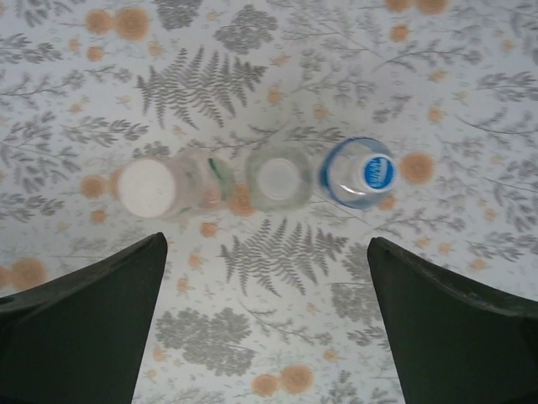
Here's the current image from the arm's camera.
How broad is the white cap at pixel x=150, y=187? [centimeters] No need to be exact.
about 4 cm
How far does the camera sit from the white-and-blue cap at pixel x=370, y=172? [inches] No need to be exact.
about 10 in
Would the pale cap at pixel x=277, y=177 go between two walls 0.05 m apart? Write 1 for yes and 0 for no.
1
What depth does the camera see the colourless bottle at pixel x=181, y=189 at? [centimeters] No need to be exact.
about 22 cm
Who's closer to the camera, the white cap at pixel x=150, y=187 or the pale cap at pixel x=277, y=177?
the white cap
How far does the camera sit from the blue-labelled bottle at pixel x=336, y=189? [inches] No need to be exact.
about 11 in
